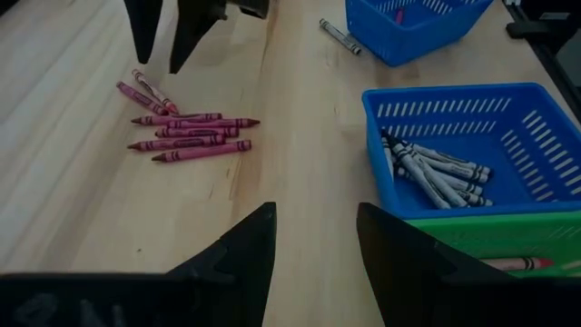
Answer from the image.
**If you stood behind the camera looking the way it points, which hand would be on the side of the blue tray at [499, 123]: left or right?**
right

**On a slide of this picture viewed from its reverse side, which way from the grey crayon at [325, 25] is the magenta-pink crayon at [133, 94], left or right?**
right

**Would moving the gripper leftward in the image take it from the grey crayon at [325, 25] toward the magenta-pink crayon at [133, 94]?**
yes

**If the dark red crayon at [242, 145] were moved farther out on its current side of the gripper, which way would it go in the image, right or left?**
left

**Would turning the camera right swing it toward or away from the blue tray at [499, 123]?**
toward

**Seen through the front of a slide of this image, which side holds the green tray at [541, 235], left or right?**
right

